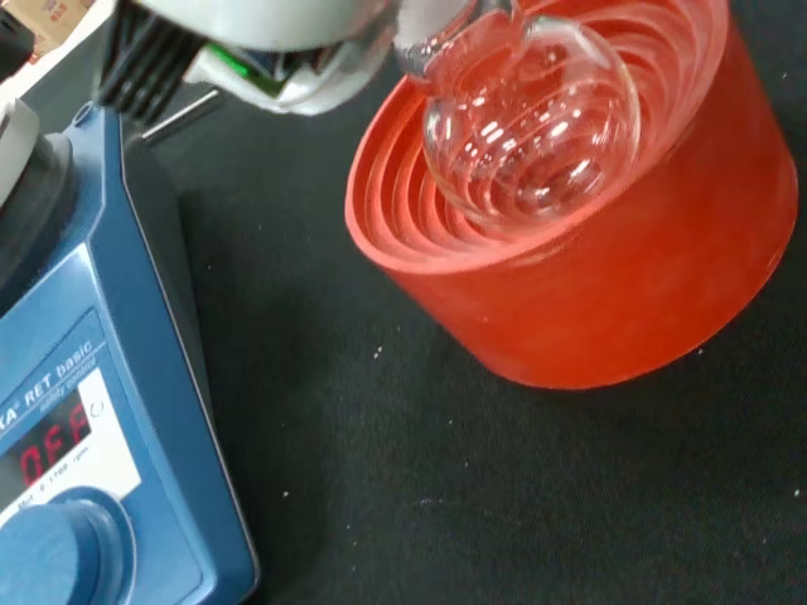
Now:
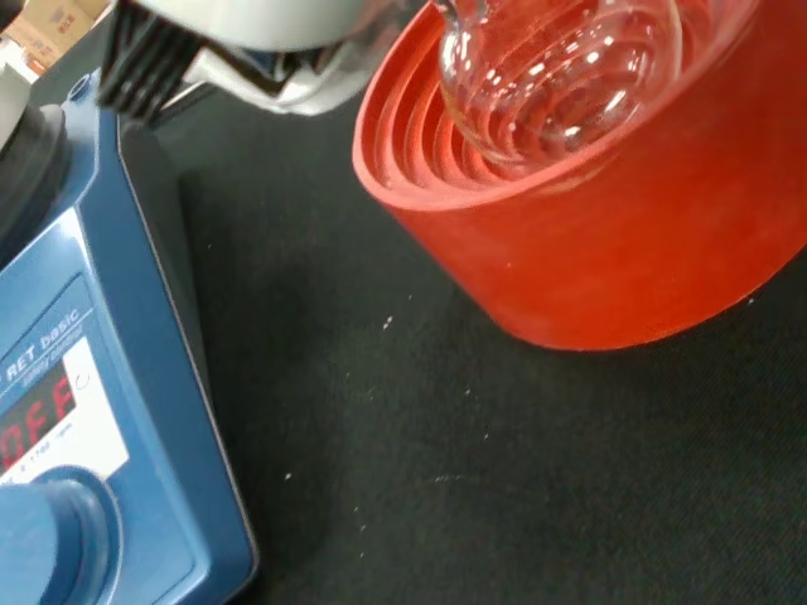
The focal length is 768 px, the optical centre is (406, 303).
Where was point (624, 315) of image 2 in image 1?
[589, 361]
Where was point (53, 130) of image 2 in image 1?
[61, 161]
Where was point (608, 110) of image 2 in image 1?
[576, 174]
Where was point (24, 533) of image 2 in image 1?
[48, 551]
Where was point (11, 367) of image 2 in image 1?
[29, 393]
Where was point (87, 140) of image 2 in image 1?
[94, 169]
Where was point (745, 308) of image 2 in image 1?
[695, 357]
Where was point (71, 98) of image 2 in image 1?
[75, 124]
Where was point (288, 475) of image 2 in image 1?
[285, 493]
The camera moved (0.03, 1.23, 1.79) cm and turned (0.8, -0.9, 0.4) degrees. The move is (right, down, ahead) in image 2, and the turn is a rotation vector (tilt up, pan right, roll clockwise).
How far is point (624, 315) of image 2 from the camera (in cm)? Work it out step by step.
Same point in image 1: (589, 361)
Lens distortion: small
With the camera's turn undone = (589, 361) rotated by (-0.8, 0.9, -0.4) degrees = (602, 371)
Disparity in y = 371 − 315 = 56 px
Pixels from centre = 371 − 303 = 68 px
Depth = (focal length × move down − pixels from centre × move ahead) / disparity = (768 × 1.23 − 68 × 1.79) / 56 = (944.64 − 121.72) / 56 = 822.92 / 56 = 14.7 cm
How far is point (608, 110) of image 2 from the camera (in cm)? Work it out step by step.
Same point in image 1: (576, 174)
Lens distortion: small
With the camera's turn undone = (576, 174) rotated by (-0.8, 0.9, -0.4) degrees = (587, 183)
Disparity in y = 183 − 110 = 73 px
Pixels from centre = 183 − 303 = -120 px
Depth = (focal length × move down − pixels from centre × move ahead) / disparity = (768 × 1.23 − (-120) × 1.79) / 73 = (944.64 − (-214.8)) / 73 = 1159.44 / 73 = 15.9 cm
